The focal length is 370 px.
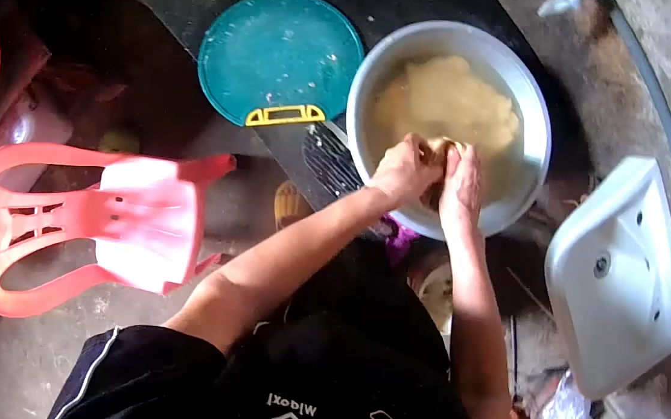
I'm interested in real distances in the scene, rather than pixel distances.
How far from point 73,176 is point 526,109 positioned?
5.070ft

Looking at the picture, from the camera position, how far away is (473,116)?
643mm

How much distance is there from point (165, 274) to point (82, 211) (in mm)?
319

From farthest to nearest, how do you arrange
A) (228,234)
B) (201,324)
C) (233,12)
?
1. (228,234)
2. (233,12)
3. (201,324)

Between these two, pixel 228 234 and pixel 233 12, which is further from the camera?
pixel 228 234

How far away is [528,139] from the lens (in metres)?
0.624

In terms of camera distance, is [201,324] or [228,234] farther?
[228,234]

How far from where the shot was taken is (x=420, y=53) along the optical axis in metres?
0.598

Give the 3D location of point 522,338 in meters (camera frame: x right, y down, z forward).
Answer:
(0.935, 0.577, 1.566)

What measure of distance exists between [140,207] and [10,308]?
469 millimetres

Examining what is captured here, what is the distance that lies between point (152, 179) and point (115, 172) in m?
0.119

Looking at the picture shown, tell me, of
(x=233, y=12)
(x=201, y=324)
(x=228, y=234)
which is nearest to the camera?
(x=201, y=324)

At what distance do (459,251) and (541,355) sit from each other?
1437 mm

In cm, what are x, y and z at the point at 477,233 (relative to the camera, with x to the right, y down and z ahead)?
(19.1, 2.7, 47.3)

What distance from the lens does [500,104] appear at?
2.104 feet

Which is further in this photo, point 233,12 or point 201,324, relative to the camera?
point 233,12

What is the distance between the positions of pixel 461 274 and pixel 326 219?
0.185 meters

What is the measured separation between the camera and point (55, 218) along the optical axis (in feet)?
2.669

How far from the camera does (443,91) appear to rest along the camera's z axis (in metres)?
0.635

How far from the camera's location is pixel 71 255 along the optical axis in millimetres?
1374

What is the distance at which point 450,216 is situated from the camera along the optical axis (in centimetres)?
46.8

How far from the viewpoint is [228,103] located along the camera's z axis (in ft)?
2.170

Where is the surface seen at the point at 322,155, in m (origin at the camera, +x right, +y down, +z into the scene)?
(-0.023, -0.099, 0.683)
